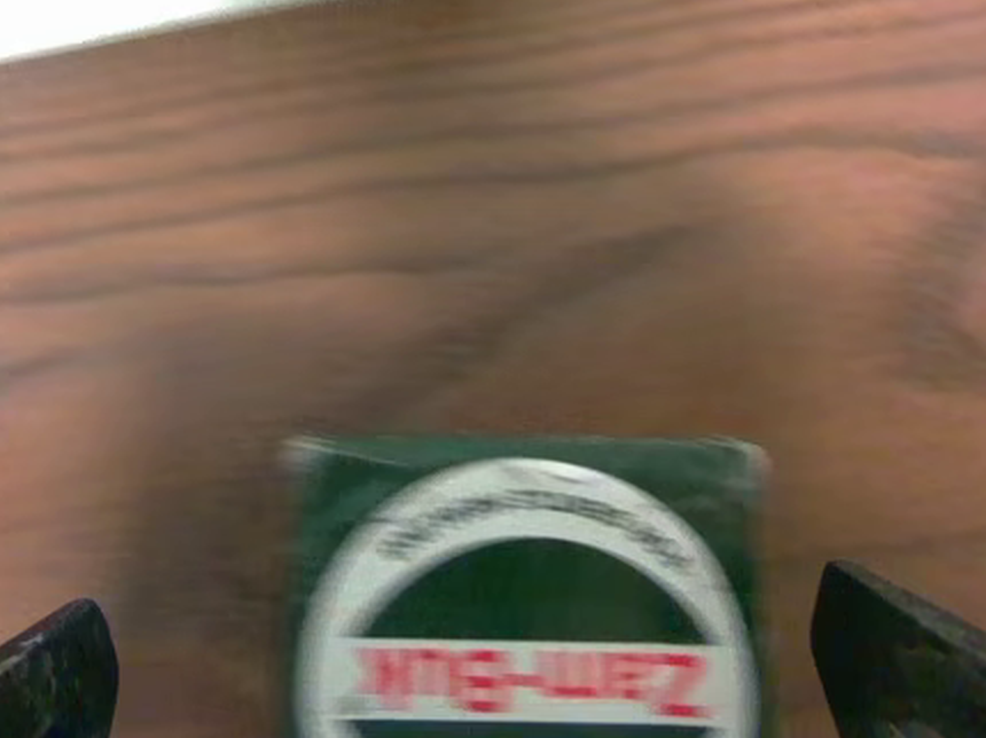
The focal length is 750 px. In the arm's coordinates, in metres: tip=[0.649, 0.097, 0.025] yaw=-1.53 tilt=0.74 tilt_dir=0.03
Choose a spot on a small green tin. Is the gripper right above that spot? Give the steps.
Small green tin: at (523, 626)
Spot straight below the gripper: (441, 652)
Error right in the picture ≈ 0.010 m
Error up in the picture ≈ 0.003 m
Picture right, in the arm's axes = (cos(yaw), sin(yaw)) = (cos(-1.53), sin(-1.53)) = (0.041, -0.999)
Picture up, in the arm's axes = (-sin(yaw), cos(yaw)) = (0.999, 0.041)
Move = error right * picture right + error up * picture up = 0.010 * (0.041, -0.999) + 0.003 * (0.999, 0.041) = (0.003, -0.010) m
Target = tip + move = (0.649, 0.097) + (0.003, -0.010) = (0.652, 0.087) m
Distance to move = sqrt(0.003^2 + (-0.010)^2) = 0.010 m
Lined up (within 0.02 m)? 0.010 < 0.02, so yes
